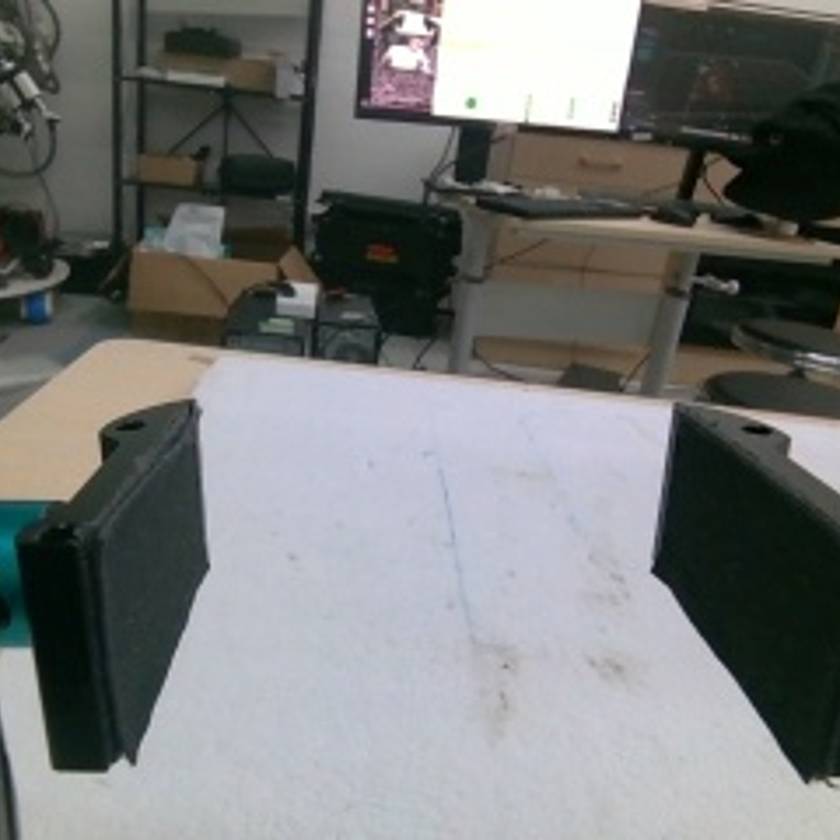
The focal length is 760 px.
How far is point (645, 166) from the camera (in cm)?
244.6
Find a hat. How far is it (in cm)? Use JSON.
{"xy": [817, 138], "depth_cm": 145.9}
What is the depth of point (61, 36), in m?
2.824
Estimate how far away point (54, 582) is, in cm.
7.1
